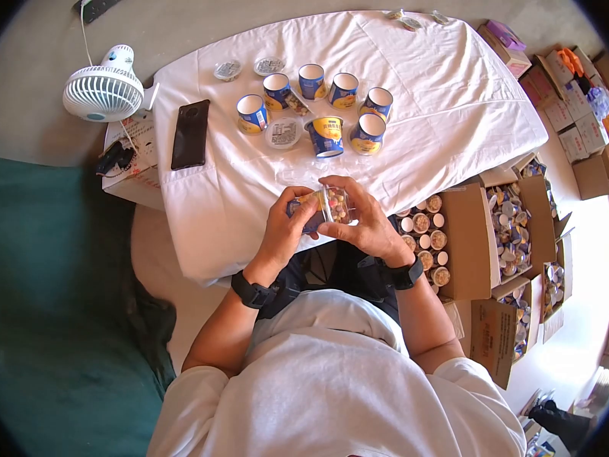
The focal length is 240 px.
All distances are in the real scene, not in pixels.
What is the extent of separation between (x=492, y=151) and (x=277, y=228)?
0.548m

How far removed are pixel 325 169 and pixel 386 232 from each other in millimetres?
175

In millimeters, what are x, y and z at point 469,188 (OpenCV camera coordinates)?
(573, -138, 655)

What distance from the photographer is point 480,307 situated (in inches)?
31.06

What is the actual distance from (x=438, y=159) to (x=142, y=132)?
0.742 m

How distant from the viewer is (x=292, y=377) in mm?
212

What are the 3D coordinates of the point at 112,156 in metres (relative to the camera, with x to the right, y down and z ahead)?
(-0.545, -0.206, 0.474)

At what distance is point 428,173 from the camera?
0.404 m

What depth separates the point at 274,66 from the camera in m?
0.423

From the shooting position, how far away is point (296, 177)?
1.313 ft

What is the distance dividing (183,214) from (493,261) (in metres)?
1.046

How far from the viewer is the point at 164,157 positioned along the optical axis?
16.13 inches

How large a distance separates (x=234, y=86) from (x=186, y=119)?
0.128 metres

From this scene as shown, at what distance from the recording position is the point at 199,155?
40.4 centimetres

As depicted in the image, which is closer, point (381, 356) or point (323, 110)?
point (381, 356)

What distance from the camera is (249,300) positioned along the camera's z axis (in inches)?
11.63

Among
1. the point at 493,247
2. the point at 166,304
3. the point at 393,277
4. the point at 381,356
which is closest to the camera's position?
the point at 381,356

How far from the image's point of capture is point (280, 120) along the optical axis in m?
0.400

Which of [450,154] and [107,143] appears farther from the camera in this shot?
[107,143]

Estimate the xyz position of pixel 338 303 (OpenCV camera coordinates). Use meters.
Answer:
(0.061, 0.132, 0.396)

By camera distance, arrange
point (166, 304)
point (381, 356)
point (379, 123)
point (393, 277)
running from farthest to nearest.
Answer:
point (166, 304), point (379, 123), point (393, 277), point (381, 356)

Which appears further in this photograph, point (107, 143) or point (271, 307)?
point (107, 143)

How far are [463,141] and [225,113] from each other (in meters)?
0.531
